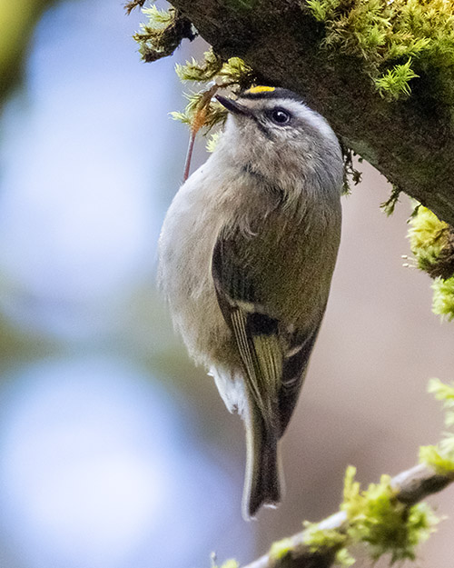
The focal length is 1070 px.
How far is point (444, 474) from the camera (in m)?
0.173
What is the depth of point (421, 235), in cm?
24.2
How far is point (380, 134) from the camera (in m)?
0.213
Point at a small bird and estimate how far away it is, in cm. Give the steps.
Pixel: (257, 264)
Edges: (246, 515), (268, 86)
Span in the image = sqrt((268 - 246)**2 + (515 - 86)**2) = 430 px
Physical span ~ 10.1 cm
Depth = focal length * physical span / span in the image = 1070 * 10.1 / 430 = 25.1 cm
